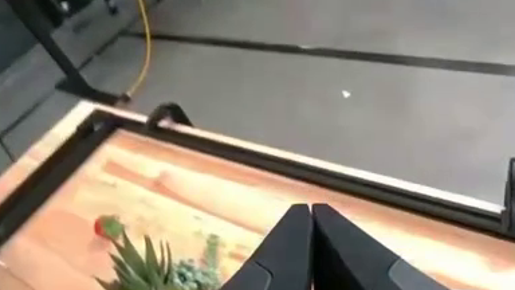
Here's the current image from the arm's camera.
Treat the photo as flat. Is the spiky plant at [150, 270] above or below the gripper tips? Below.
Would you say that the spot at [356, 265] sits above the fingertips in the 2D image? No.
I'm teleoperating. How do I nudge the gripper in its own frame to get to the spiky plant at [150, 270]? Left 0.145m, then down 0.235m, then forward 0.299m.
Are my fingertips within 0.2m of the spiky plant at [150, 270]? No.
